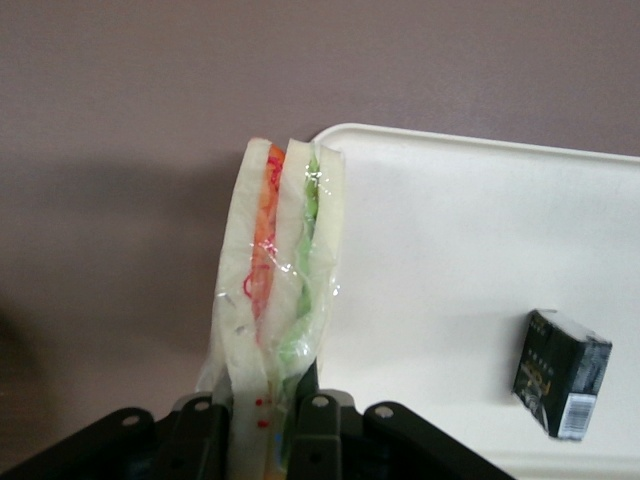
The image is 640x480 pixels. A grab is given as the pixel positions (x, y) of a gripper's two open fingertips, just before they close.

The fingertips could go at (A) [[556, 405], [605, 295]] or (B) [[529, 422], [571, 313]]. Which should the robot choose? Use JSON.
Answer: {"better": "B", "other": "finger_hits_object"}

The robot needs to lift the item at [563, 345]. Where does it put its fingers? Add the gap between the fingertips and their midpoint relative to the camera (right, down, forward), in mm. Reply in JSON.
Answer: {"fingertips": [[527, 422], [576, 313]], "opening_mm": 88, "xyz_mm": [163, 89, 275]}

